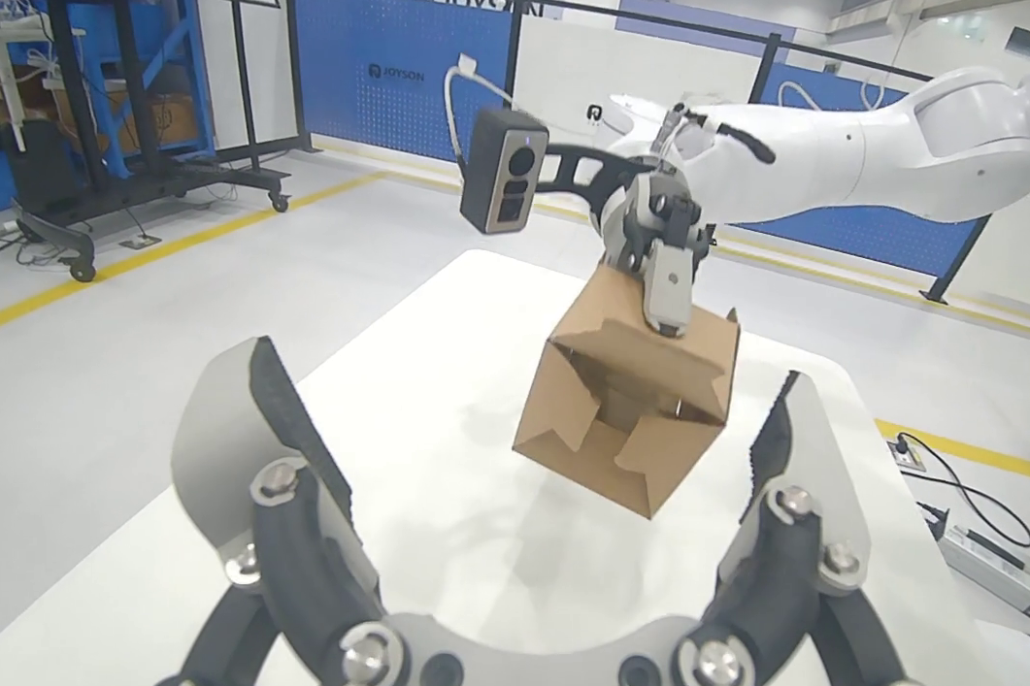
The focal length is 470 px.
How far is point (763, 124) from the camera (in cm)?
34.2
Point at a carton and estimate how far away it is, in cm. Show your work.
Location: (631, 404)
Edges: (543, 345), (720, 433)
Span in the image = sqrt((720 - 543)**2 + (433 - 345)**2) = 198 px
True span ~ 8.0 cm
Depth = focal length * true span / span in the image = 470 * 8.0 / 198 = 19.0 cm
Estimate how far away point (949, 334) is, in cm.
246.9
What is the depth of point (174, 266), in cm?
173.8
